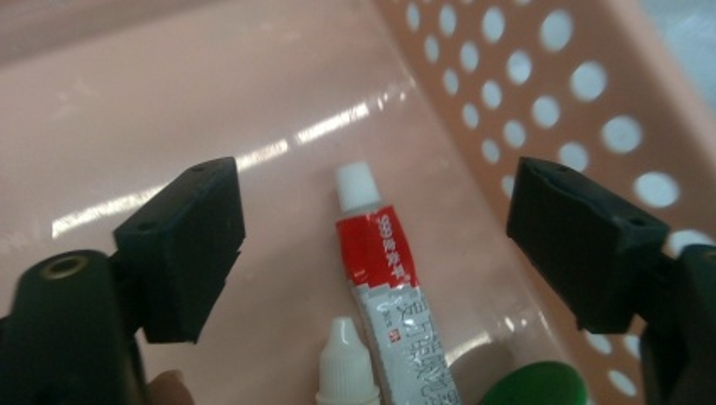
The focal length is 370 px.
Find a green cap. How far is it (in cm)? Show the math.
Position in the image: (546, 383)
Edges: (499, 383), (583, 383)
Span in pixels = 583 - 499 = 84 px
Physical span: about 2.6 cm
Distance from the camera = focal length * physical span / span in pixels = 370 * 2.6 / 84 = 11.5 cm
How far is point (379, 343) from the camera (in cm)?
11.7
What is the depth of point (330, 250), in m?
0.140
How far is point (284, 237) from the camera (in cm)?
13.9
